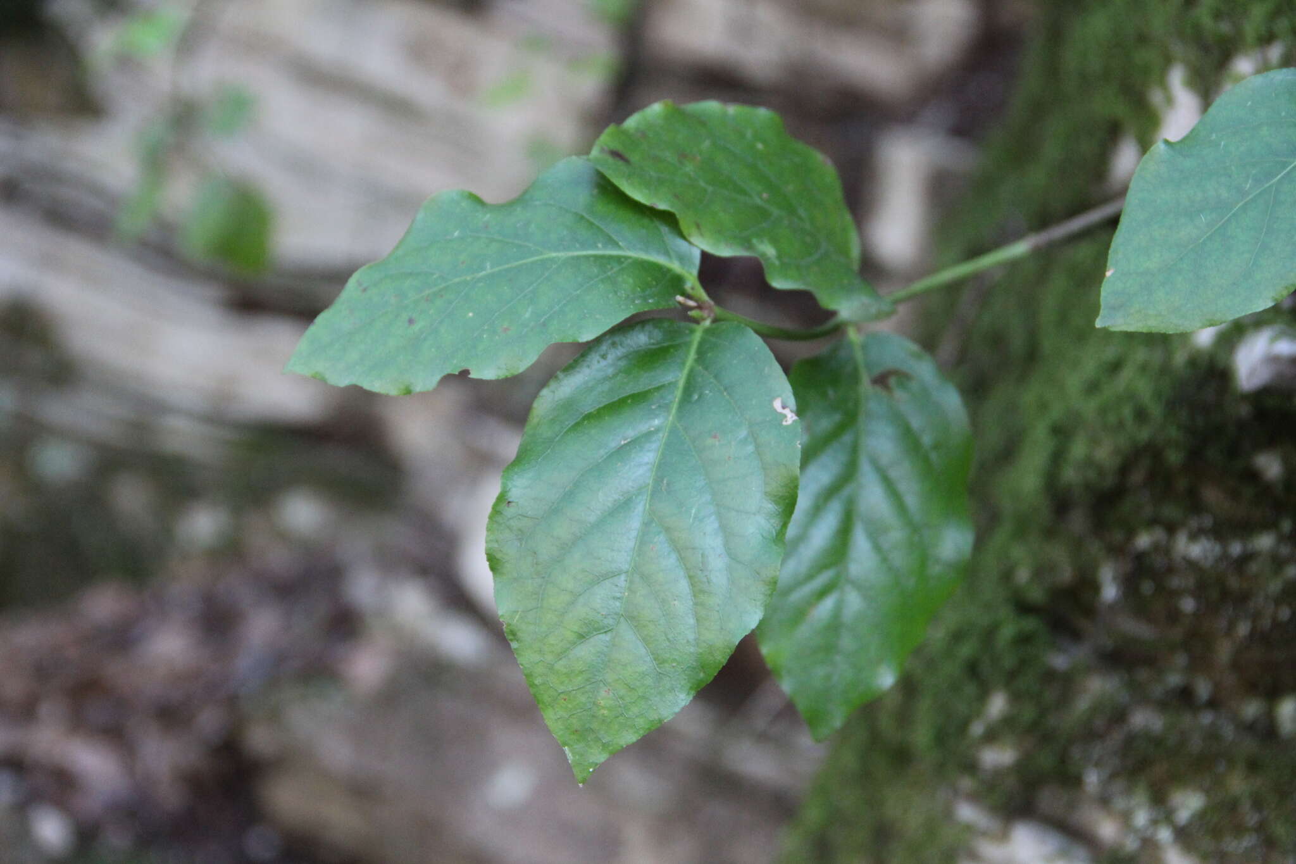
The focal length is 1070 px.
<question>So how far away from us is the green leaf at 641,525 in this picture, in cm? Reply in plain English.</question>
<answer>It's 21.0 centimeters away.</answer>
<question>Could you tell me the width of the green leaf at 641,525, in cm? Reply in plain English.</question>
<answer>It's about 5.5 centimeters across.</answer>
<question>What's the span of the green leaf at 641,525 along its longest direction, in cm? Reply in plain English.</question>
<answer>Approximately 9.0 centimeters.</answer>
